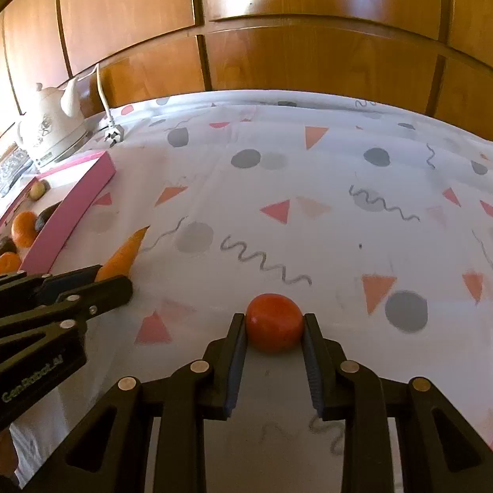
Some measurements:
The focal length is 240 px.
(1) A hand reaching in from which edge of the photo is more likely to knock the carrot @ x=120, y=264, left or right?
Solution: Left.
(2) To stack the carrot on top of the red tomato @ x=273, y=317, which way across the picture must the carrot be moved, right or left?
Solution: Right.
